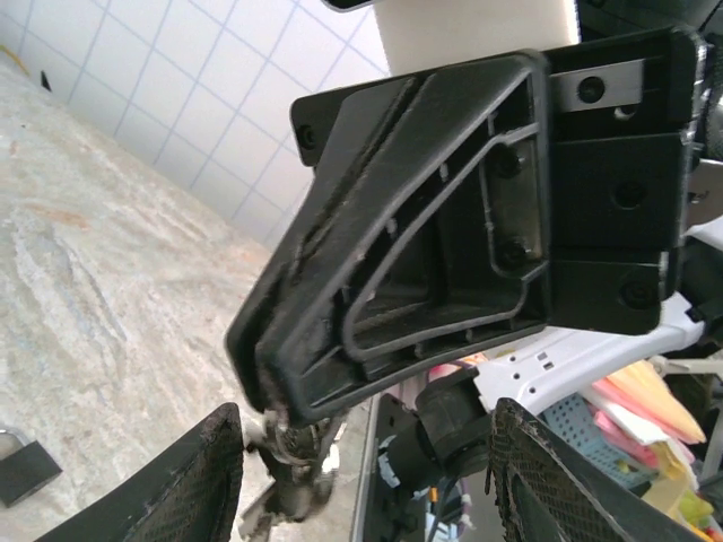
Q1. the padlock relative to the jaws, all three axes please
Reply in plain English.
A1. 21.7 centimetres to the left, 17.0 centimetres down and 12.3 centimetres forward to reach the padlock.

